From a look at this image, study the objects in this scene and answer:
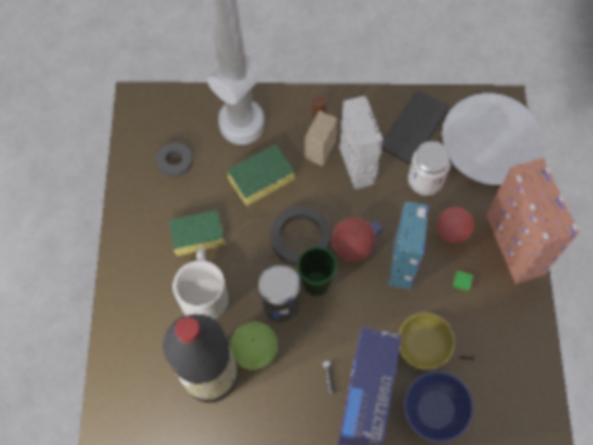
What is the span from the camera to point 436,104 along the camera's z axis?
1594 millimetres

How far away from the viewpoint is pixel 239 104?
147.0 cm

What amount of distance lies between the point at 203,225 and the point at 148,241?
0.107 m

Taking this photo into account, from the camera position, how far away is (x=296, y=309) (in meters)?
1.408

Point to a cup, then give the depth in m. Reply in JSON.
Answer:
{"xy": [316, 270], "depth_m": 1.461}

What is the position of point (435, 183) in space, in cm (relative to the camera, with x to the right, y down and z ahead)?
(25.5, -7.2, 147.4)

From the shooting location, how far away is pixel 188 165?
1.537 m

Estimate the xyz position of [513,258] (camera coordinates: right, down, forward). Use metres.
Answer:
(0.391, 0.065, 1.429)

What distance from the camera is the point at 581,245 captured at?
220.8 centimetres

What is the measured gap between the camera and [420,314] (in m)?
1.410

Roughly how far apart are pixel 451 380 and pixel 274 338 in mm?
308

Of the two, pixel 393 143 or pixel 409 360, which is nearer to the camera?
pixel 409 360

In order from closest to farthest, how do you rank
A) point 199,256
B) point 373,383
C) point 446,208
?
point 373,383 < point 199,256 < point 446,208

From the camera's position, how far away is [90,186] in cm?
229.7

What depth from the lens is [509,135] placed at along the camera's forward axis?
1.570 metres

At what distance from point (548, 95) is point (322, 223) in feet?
4.028

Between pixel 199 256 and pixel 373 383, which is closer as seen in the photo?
pixel 373 383

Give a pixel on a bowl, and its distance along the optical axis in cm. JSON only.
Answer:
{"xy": [426, 341], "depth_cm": 141.5}

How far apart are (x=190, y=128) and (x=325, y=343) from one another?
495mm
